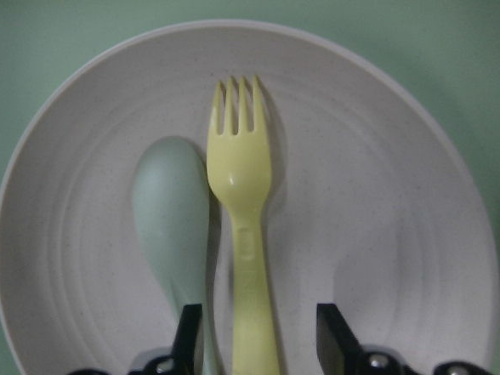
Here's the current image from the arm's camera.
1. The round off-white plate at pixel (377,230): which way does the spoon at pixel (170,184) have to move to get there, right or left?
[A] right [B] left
A
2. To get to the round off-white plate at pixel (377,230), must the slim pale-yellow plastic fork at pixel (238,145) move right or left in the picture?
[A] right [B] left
A
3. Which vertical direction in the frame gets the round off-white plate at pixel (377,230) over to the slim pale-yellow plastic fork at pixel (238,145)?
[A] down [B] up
B
